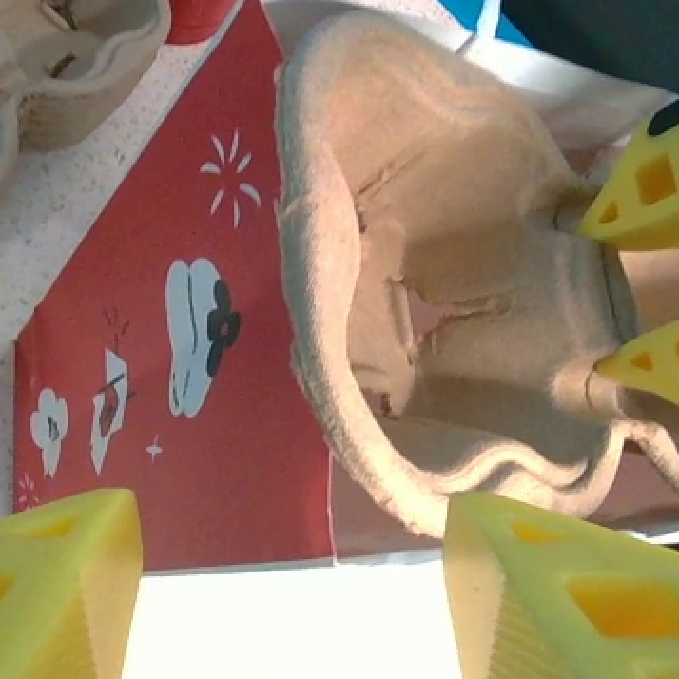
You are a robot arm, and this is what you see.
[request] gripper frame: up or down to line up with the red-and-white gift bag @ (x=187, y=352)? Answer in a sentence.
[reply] For pointing at the red-and-white gift bag @ (x=187, y=352), the required vertical shift in the end effector's frame is down.
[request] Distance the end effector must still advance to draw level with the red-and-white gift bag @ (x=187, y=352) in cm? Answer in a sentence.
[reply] The forward offset of the red-and-white gift bag from the gripper's fingertips along the gripper's axis is 7.2 cm.
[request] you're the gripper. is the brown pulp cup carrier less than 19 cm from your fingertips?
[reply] yes
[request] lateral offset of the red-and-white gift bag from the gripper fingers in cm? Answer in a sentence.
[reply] The left/right gap between the gripper fingers and the red-and-white gift bag measures 2.4 cm left.
